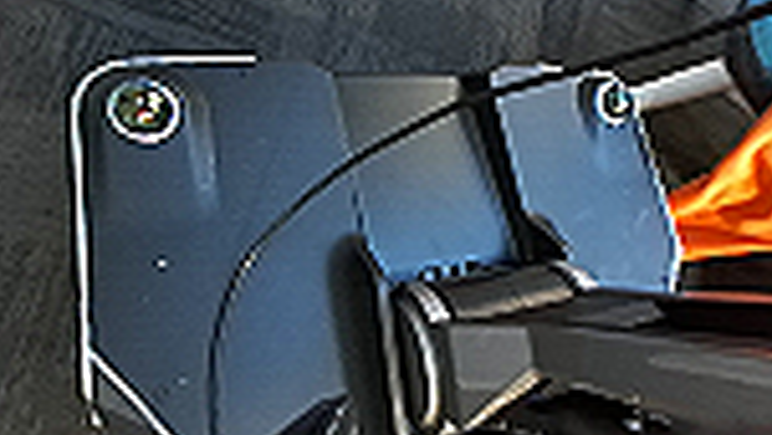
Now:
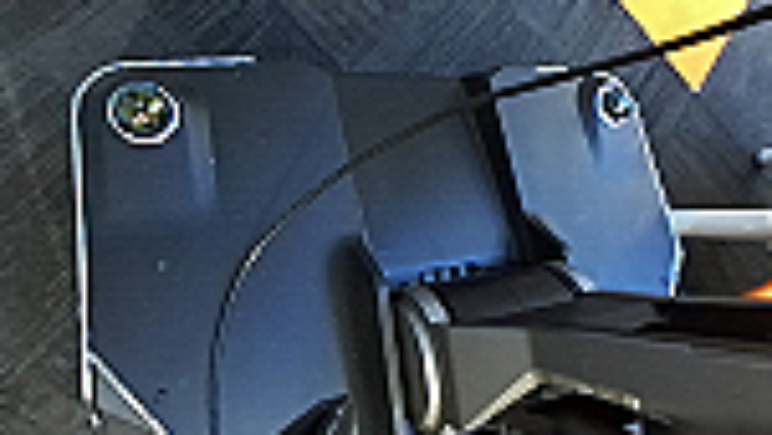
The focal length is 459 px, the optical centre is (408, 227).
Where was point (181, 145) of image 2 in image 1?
moved
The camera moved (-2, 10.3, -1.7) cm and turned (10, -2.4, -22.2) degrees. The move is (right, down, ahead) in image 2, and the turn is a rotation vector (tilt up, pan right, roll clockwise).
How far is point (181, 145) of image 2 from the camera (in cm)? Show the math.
Match in image 1: it moved, so can't triangulate
Depth by eye ≈ 40.1 cm
